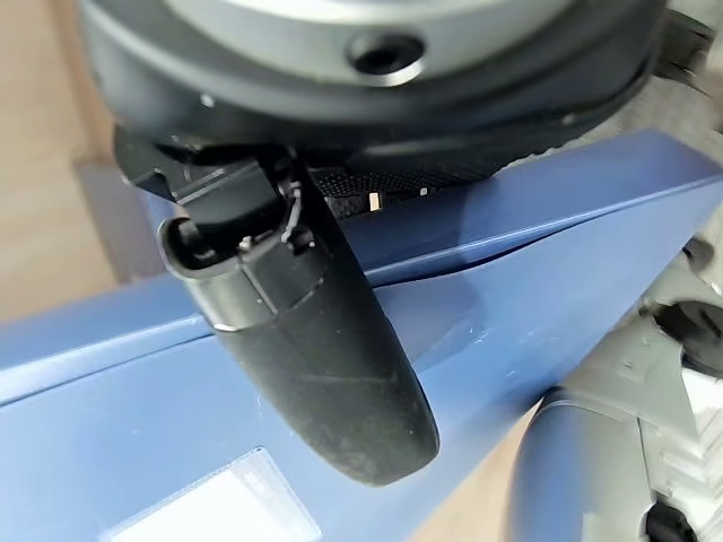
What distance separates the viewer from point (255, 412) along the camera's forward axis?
0.102 m

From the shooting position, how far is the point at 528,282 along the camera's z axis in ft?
0.362

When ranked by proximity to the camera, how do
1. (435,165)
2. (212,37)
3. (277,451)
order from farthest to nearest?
(277,451) → (435,165) → (212,37)

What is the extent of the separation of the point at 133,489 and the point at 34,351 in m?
0.055

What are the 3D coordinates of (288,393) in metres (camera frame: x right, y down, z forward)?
(-0.013, 0.020, 0.062)

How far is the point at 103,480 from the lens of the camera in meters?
0.098

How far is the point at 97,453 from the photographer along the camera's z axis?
0.092 m

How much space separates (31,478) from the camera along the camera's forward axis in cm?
9.0

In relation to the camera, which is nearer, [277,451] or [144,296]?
[144,296]

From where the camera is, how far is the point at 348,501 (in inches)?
6.15

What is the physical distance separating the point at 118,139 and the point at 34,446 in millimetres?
81

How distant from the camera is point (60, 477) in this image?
9.2 cm

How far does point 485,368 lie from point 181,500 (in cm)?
11.8

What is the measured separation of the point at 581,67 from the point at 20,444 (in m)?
0.138

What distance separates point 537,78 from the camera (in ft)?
0.148

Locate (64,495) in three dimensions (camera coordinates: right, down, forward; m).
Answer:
(-0.084, 0.061, 0.097)

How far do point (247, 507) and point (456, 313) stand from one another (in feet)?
0.358

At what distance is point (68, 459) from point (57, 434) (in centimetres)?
1.0

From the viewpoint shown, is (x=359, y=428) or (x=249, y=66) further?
(x=359, y=428)

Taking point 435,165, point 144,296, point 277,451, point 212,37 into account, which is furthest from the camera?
point 277,451

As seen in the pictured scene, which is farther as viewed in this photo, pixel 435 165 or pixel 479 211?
pixel 479 211

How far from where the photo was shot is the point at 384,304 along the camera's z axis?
88 mm

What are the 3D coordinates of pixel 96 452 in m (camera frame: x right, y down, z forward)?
(-0.070, 0.046, 0.091)
